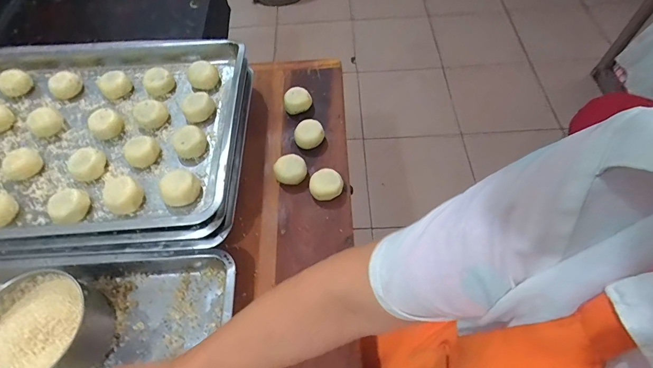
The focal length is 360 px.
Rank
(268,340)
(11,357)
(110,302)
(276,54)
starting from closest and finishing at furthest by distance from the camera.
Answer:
(268,340), (11,357), (110,302), (276,54)

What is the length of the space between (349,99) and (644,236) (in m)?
1.553

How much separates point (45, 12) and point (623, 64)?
1.715 meters

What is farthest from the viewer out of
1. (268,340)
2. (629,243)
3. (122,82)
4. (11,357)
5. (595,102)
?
(595,102)

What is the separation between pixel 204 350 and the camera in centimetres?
36.3

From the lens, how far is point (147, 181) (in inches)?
22.02

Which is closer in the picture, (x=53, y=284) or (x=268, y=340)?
(x=268, y=340)

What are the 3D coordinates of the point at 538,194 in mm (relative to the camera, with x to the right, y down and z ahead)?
(114, 6, 192)

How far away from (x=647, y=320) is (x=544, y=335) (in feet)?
0.198

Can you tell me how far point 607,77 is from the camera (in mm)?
1203

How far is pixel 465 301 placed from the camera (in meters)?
0.242

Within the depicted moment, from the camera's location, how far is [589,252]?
0.578 feet

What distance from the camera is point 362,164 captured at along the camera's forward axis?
143.6cm

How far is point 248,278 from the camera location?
0.535m

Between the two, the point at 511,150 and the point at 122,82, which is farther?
the point at 511,150

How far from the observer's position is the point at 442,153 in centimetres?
144.1

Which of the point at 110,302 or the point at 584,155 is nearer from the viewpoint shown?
the point at 584,155

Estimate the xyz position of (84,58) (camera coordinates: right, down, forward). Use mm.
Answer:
(-476, -246, 701)

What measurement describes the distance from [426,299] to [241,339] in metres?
0.197

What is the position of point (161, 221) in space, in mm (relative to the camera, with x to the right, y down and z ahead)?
(-216, 49, 467)

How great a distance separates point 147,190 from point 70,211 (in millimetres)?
105

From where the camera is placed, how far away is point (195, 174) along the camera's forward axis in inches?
21.97

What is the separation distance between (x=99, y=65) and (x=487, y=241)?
0.788m
